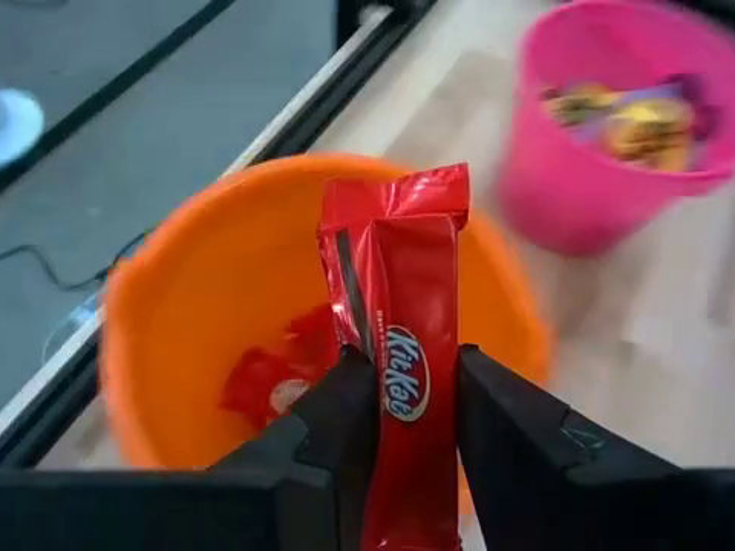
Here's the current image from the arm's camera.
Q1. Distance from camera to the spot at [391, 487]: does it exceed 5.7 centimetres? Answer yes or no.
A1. yes

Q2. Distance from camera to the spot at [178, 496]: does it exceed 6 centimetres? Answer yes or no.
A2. no

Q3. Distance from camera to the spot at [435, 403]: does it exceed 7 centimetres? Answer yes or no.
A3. yes

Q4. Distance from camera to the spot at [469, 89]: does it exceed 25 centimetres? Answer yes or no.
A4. yes

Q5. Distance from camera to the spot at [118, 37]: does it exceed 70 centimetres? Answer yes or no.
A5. yes

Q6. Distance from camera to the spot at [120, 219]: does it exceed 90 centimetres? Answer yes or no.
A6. yes

